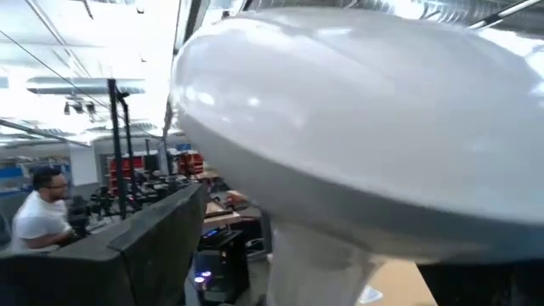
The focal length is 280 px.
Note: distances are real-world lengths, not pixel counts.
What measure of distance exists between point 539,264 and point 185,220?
0.283ft

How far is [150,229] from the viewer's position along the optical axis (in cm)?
6.7

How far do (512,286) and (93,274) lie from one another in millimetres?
83

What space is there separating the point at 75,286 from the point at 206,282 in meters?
2.45

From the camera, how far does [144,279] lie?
0.06 m

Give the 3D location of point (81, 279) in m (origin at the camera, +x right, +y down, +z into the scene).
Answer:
(-0.031, 0.021, 0.044)

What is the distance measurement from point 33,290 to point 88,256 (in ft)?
0.06

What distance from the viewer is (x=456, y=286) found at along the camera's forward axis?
0.235ft

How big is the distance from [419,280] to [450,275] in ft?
3.06

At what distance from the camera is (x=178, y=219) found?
8.0 cm

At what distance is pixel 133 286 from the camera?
5.9cm

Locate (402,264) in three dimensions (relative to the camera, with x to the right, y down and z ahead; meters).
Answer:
(0.458, 0.393, 0.943)

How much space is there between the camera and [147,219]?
7.2cm

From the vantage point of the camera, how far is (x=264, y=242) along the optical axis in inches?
128.12

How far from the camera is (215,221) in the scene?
6.212ft

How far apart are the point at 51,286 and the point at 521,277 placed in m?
0.09

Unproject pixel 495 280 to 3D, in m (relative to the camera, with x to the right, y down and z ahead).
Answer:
(0.051, 0.029, 0.061)

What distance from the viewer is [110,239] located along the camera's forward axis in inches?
2.46
